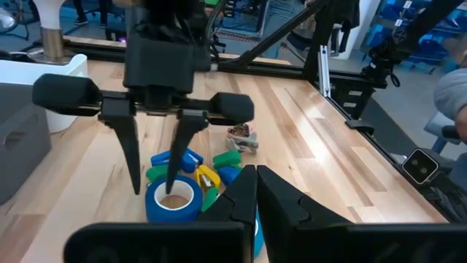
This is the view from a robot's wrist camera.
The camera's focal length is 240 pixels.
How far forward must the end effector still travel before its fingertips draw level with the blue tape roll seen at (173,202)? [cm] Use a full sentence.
The along-axis distance from the fingertips to the blue tape roll seen at (173,202) works out to 13.6 centimetres.
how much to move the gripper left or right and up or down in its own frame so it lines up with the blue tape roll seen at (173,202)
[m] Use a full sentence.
It's 0.083 metres to the left and 0.116 metres down in the gripper's frame.
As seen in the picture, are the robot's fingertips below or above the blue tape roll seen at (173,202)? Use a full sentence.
The robot's fingertips appear above the blue tape roll seen at (173,202) in the picture.
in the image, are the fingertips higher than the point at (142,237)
Yes.
